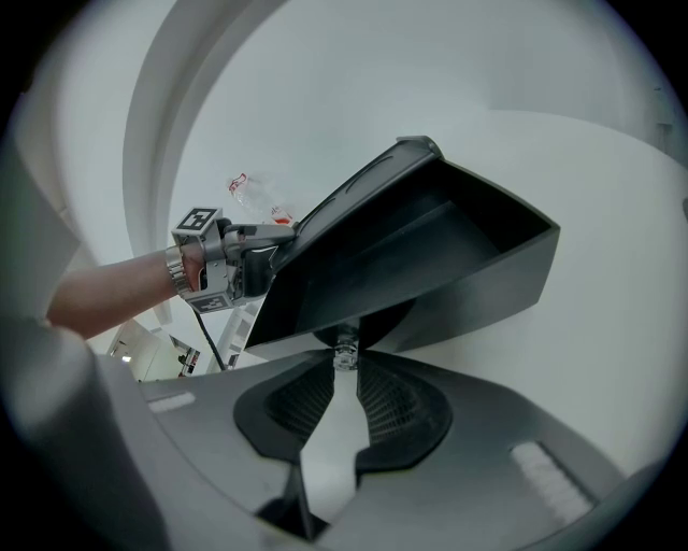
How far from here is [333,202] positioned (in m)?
0.225

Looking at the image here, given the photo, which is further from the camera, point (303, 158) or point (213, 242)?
point (303, 158)

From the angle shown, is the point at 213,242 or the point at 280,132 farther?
the point at 280,132

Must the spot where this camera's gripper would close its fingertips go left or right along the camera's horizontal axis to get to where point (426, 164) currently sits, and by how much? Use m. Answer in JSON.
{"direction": "right", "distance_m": 0.082}

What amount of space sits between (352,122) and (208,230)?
408 millimetres

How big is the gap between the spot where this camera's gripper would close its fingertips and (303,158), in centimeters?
48.5

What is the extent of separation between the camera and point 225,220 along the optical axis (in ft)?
0.654

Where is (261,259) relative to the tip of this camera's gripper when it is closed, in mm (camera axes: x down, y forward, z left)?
(-75, 145, 132)

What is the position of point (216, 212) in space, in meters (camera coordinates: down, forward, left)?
(-0.091, 0.198, 0.194)

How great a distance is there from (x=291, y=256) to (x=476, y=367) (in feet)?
0.756

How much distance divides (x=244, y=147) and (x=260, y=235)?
386 mm

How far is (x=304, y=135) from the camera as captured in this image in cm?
34.8

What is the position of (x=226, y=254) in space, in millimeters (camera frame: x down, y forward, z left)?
(-26, 197, 167)

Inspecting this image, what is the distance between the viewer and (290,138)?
0.353 m

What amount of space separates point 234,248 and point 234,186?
0.352m

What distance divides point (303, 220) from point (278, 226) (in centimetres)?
8.0

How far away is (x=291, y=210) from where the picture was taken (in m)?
0.513

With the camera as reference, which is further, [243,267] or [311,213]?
[311,213]

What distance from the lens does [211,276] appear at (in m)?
0.174

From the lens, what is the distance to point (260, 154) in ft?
1.247

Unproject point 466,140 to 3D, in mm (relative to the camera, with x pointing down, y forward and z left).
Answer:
(-274, 232, -249)

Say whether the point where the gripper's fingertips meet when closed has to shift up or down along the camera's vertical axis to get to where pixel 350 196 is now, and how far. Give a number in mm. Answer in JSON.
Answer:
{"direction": "up", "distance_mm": 144}

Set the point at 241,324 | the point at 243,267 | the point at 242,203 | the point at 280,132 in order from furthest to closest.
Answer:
the point at 241,324, the point at 242,203, the point at 280,132, the point at 243,267

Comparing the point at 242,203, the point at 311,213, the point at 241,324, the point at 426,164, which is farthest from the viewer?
the point at 241,324

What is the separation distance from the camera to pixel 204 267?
18.0 centimetres

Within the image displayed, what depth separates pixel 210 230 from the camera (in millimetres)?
180

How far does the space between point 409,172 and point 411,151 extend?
0.044 m
